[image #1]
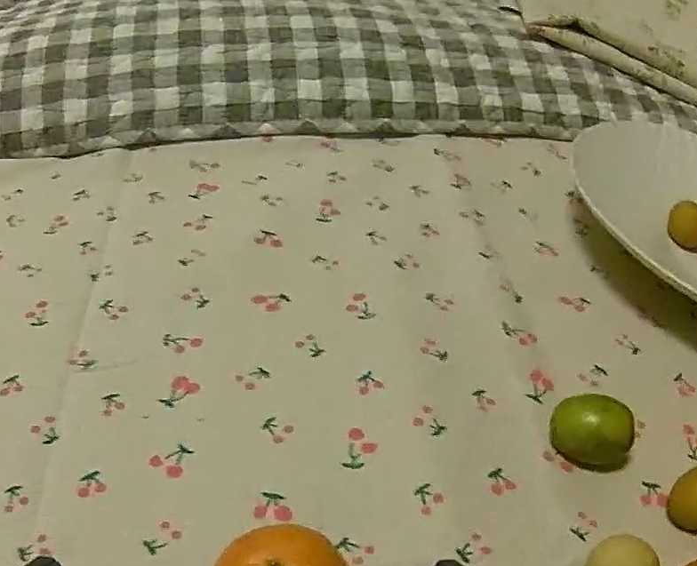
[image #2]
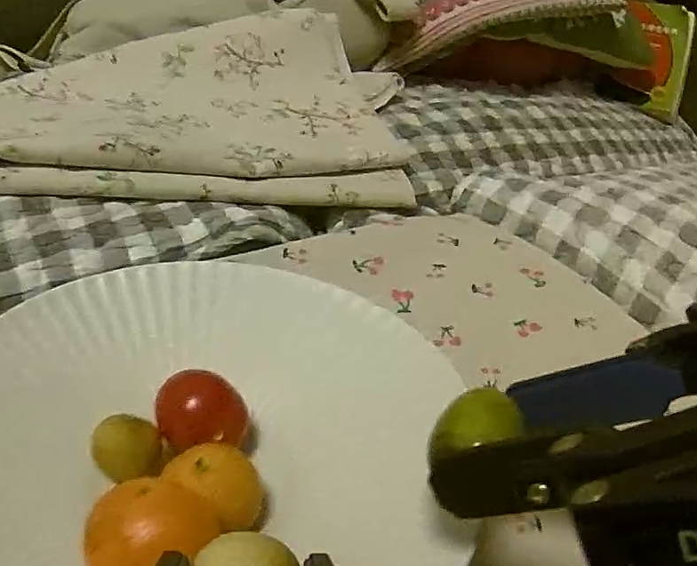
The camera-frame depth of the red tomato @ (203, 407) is 0.234 m.
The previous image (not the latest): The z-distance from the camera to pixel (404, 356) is 0.279 m.
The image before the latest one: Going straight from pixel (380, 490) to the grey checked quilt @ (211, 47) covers 0.322 m.
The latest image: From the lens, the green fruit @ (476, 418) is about 0.168 m away.
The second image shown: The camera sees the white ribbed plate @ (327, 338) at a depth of 0.286 m.
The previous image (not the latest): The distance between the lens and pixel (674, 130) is 0.412 m.
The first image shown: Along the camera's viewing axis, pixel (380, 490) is 0.227 m out.
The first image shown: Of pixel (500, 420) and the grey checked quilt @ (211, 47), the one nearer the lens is pixel (500, 420).
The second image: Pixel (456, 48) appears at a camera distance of 0.595 m.
